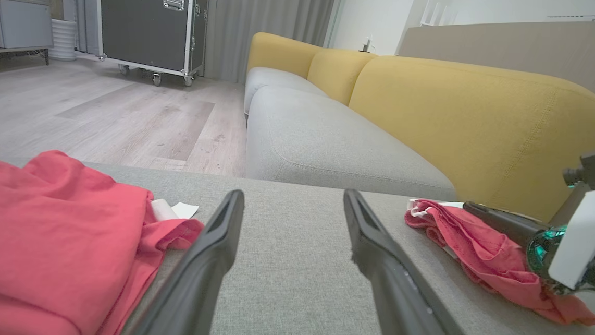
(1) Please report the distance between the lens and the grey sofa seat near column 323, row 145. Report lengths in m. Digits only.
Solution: 0.67
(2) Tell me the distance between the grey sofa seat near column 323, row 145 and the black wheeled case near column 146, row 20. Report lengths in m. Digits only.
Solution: 2.17
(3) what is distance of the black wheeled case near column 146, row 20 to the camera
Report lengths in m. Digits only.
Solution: 2.01
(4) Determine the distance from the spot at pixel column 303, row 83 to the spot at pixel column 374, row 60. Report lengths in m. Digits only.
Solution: 0.69
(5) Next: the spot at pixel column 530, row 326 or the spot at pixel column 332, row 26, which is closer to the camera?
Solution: spot at pixel column 530, row 326
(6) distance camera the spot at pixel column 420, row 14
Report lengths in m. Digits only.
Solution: 1.68
